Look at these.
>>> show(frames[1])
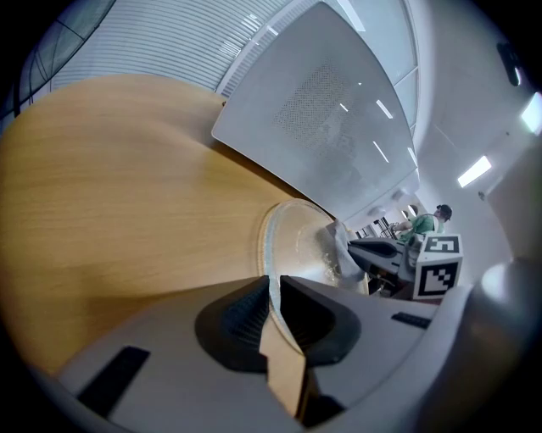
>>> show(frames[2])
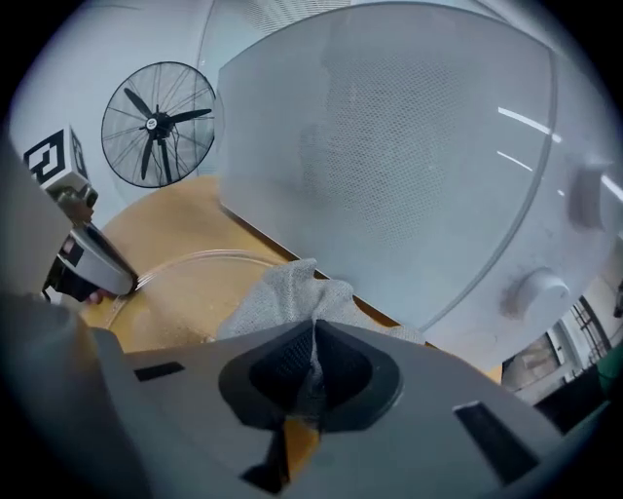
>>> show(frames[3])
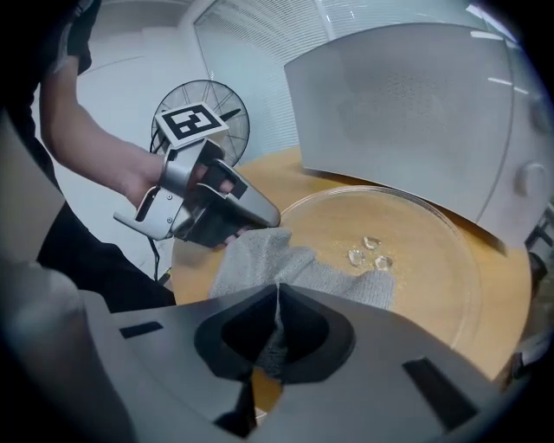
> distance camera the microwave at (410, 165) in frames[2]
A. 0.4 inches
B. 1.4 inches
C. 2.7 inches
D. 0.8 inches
C
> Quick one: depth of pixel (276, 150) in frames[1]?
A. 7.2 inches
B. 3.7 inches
A
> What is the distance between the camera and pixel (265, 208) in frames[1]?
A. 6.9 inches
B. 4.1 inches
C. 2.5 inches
A
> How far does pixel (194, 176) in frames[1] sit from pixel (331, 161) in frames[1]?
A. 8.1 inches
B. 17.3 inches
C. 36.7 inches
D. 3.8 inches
A
